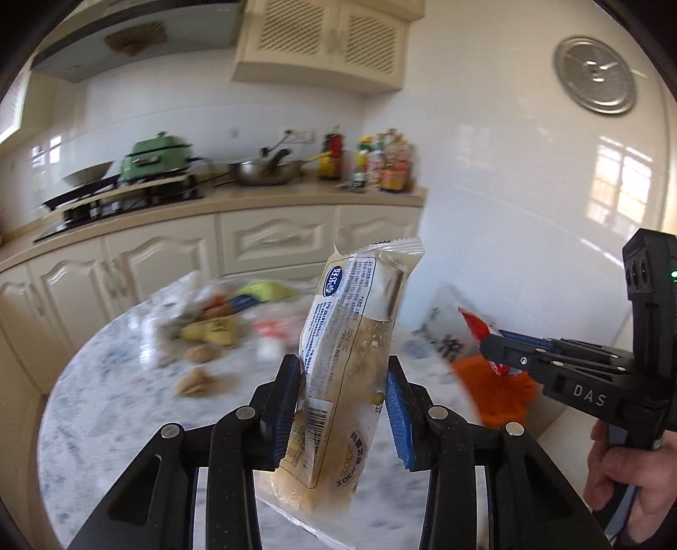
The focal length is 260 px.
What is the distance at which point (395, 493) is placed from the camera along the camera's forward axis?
0.582 feet

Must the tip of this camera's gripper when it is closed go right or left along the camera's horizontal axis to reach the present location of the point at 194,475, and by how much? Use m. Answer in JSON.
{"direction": "left", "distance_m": 0.043}

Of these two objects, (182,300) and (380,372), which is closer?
(380,372)

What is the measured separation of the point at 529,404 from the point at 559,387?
86.9cm

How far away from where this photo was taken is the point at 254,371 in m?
0.291

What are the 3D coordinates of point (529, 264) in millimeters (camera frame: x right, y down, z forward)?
(582, -93, 658)

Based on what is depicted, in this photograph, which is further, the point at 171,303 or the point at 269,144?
the point at 269,144

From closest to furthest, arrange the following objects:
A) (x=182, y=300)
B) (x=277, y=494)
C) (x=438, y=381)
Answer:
1. (x=277, y=494)
2. (x=438, y=381)
3. (x=182, y=300)

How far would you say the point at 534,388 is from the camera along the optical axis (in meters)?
0.608

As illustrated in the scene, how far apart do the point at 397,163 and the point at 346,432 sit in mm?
1069

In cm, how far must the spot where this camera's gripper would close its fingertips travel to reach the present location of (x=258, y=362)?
20.4

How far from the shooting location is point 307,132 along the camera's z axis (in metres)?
1.171

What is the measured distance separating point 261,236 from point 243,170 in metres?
0.293

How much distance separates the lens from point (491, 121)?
2.093 feet

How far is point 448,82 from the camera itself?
2.369 feet

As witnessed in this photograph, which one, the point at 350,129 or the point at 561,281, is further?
the point at 350,129

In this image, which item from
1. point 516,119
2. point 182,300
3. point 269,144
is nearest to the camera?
point 182,300

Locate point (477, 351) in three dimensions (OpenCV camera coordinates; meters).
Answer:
(0.466, 0.191, 0.801)

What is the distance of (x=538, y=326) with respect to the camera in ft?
2.152

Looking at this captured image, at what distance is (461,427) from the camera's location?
0.067 meters

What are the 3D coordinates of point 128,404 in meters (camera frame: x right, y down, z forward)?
(-0.237, 0.123, 0.211)

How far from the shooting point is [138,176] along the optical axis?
0.600m

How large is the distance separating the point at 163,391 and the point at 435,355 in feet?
1.130

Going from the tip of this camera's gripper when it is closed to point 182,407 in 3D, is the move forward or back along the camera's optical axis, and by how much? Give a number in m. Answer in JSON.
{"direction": "forward", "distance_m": 0.099}

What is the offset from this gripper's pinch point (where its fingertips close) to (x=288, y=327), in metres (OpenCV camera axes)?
(-0.060, 0.004, 0.184)

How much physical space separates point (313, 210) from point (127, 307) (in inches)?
28.42

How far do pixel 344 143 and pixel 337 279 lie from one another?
4.422 ft
